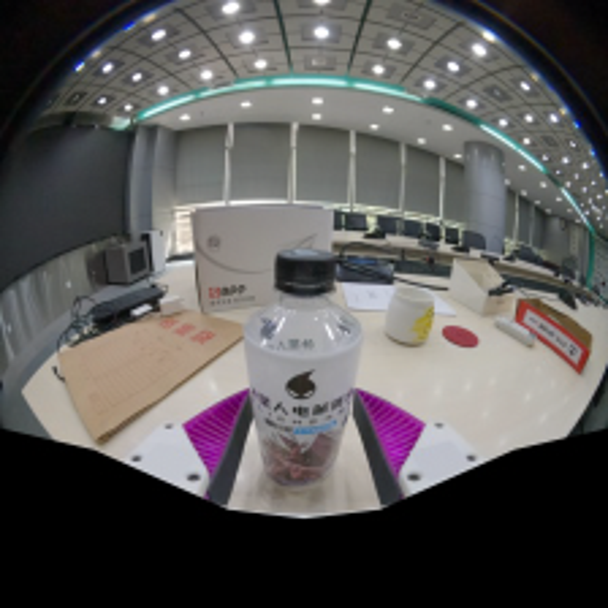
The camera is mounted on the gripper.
lens-to-pale table @ x=476, y=394 distance:
10 inches
white cup pixel:
x=411, y=313
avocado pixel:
Not found
the spot at pixel x=156, y=354–the spot at pixel x=210, y=381 distance:
5 inches
the spot at pixel x=403, y=139 camera range:
172 inches
